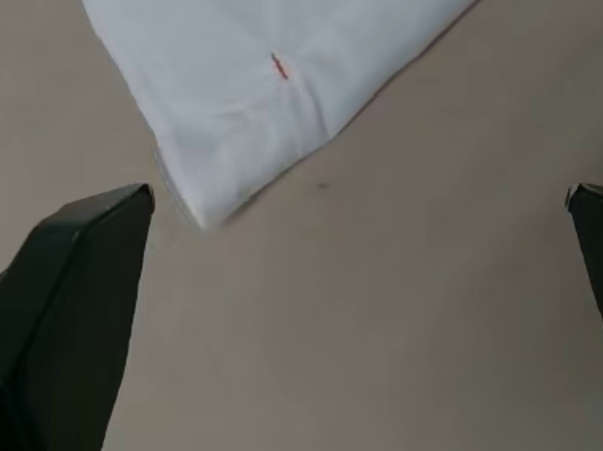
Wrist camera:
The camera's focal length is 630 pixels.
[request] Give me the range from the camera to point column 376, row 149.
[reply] 16.3 cm
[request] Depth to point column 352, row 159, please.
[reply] 16.8 cm
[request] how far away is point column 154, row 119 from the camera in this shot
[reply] 19.1 cm
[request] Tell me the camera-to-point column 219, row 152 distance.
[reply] 17.9 cm
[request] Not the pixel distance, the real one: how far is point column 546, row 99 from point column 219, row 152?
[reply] 8.8 cm
